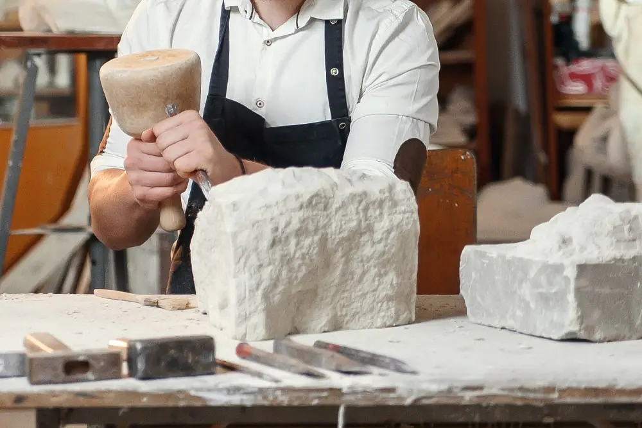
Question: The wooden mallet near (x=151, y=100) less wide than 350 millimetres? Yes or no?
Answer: Yes

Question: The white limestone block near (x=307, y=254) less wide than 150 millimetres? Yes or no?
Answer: No

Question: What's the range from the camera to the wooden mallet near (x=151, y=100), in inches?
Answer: About 82.5 inches

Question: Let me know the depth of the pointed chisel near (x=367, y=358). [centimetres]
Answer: About 183.0 centimetres

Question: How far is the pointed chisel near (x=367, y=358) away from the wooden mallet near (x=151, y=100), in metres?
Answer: About 0.561 metres

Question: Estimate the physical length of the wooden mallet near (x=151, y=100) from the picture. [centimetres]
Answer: About 28.2 centimetres

